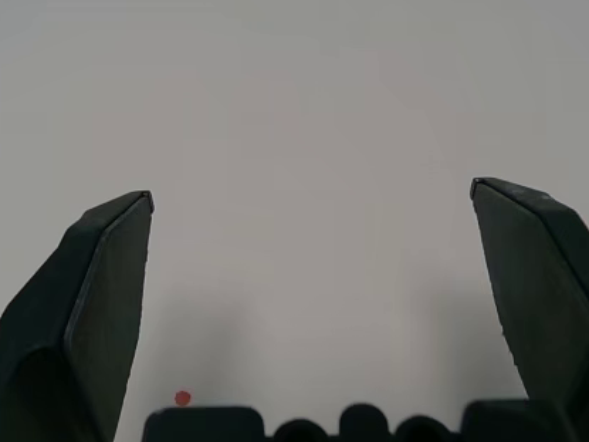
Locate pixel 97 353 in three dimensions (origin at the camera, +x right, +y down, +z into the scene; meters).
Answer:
(-0.031, 0.021, 0.088)

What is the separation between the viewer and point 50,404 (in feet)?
0.263

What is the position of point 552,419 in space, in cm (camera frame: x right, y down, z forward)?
(2.8, 2.2, 6.4)

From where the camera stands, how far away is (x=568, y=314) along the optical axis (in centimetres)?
8.7

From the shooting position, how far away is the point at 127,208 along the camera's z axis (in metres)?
0.111

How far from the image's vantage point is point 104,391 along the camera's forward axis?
0.090 m

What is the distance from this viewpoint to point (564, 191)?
0.674 ft

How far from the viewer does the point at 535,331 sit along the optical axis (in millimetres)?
98

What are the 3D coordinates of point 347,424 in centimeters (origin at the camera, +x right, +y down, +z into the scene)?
(0.6, 2.3, 6.4)

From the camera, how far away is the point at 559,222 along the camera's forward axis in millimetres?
97

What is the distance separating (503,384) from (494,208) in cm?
6.4

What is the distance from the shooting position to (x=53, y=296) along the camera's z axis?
85 mm

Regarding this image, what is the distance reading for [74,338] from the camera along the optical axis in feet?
0.261
